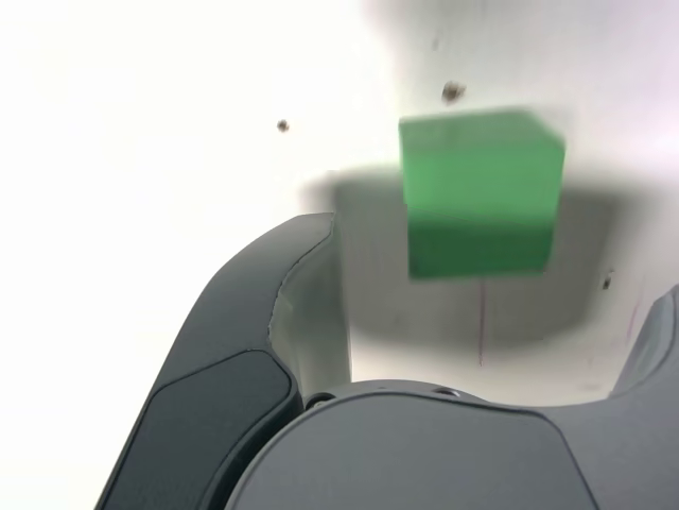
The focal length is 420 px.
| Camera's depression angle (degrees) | 59° |
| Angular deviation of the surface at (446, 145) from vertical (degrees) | 2° |
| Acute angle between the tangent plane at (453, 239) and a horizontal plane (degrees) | 3° |
